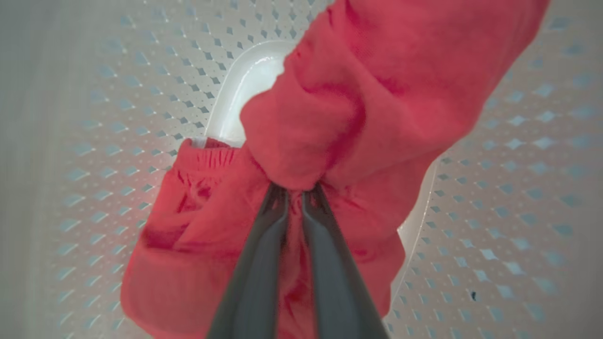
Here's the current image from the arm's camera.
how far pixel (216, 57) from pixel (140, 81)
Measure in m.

0.059 metres

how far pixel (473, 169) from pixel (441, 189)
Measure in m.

0.027 metres

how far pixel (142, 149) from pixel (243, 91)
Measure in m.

0.089 metres

